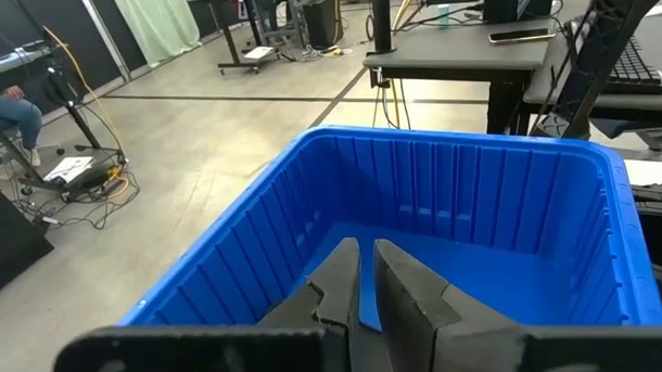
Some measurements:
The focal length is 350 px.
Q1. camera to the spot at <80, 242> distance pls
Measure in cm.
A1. 212.4

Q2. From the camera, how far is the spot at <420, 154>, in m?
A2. 0.524

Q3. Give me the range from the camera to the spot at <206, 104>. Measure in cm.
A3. 359.5

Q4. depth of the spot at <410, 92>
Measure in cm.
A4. 301.2

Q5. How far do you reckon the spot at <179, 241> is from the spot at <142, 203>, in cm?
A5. 59.0

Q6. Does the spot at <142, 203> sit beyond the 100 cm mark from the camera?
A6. Yes.

